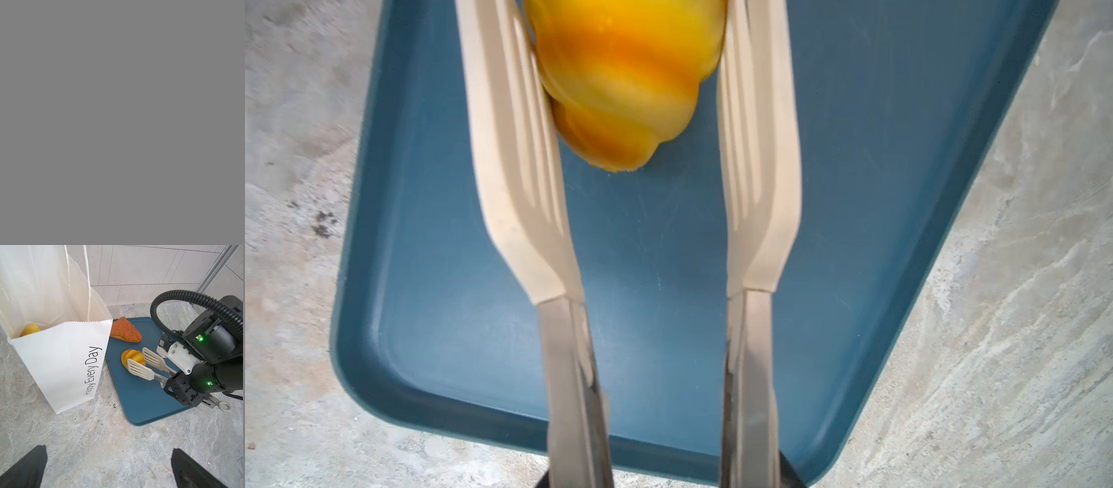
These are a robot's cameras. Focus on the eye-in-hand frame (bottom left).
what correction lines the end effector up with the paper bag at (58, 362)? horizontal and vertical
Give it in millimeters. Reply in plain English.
The sideways and vertical offset from the gripper's axis to the paper bag at (58, 362) is 68 millimeters to the left and 16 millimeters up.
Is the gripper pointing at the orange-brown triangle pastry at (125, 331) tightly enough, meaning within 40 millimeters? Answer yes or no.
No.
